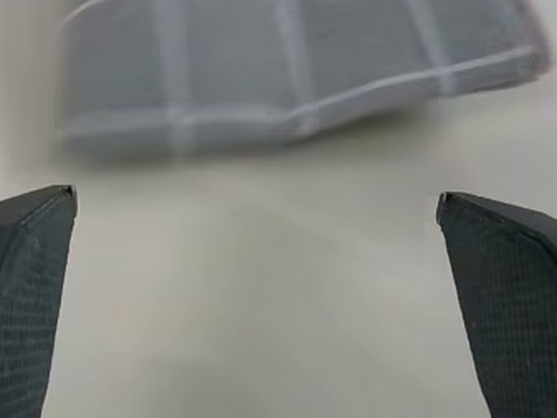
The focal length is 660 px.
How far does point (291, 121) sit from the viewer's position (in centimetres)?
15.9

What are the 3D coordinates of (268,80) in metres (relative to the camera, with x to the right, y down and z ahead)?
(-0.003, -0.033, 0.163)

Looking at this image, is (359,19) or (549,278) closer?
(549,278)

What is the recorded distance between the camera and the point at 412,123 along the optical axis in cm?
18.0

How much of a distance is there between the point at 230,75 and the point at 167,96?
0.017 meters

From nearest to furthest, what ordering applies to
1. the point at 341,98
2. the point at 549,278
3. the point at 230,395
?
the point at 549,278 < the point at 230,395 < the point at 341,98

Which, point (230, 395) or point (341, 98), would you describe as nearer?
point (230, 395)

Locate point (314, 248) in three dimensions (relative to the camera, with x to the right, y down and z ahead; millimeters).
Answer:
(8, 9, 148)

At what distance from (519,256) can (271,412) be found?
0.173 ft

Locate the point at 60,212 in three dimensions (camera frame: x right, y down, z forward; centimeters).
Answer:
(-3.1, 0.0, 9.1)

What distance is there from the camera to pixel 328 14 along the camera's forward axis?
0.176m

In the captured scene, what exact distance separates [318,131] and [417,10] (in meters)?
0.049

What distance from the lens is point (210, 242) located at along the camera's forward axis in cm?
14.7

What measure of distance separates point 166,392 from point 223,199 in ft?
0.180

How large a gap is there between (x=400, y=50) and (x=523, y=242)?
0.334 feet

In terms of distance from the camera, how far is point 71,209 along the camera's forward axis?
0.323ft

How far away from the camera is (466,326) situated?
0.321ft

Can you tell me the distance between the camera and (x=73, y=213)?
100 mm

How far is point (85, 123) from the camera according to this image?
0.154 meters

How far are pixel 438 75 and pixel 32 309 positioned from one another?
12.6 cm

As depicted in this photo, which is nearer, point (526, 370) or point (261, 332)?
point (526, 370)

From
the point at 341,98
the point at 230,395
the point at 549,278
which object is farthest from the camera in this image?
the point at 341,98

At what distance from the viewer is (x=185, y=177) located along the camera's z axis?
0.526 feet
